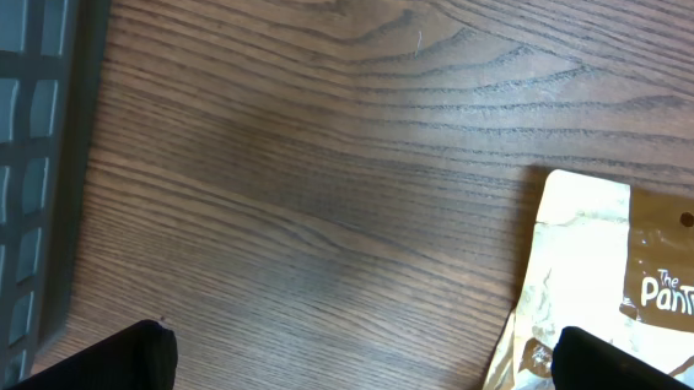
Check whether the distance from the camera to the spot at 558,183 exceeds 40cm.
No
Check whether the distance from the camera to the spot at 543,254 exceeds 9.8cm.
Yes
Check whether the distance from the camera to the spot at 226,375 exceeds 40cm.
No
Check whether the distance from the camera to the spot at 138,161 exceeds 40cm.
No
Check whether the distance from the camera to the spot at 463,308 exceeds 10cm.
Yes
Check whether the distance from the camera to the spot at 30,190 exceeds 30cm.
No
